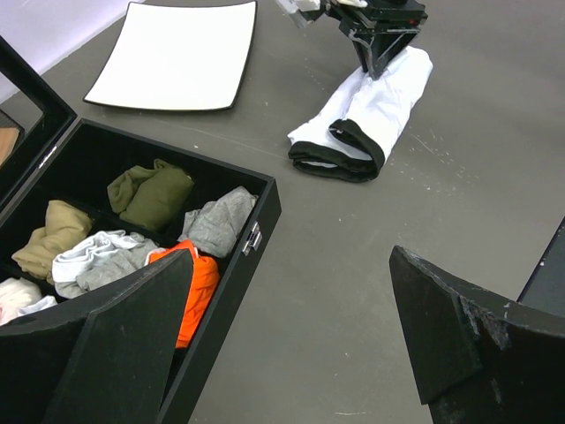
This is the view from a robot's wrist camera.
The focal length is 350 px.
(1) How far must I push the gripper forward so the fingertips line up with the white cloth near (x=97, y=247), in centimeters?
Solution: It's 10.7 cm.
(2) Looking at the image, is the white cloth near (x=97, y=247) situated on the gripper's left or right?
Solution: Left.
